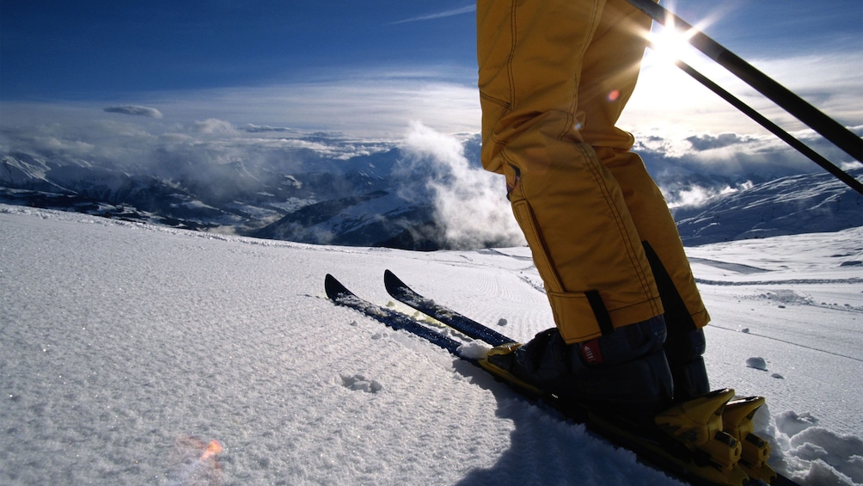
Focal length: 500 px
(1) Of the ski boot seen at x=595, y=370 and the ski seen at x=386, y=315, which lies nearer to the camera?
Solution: ski boot
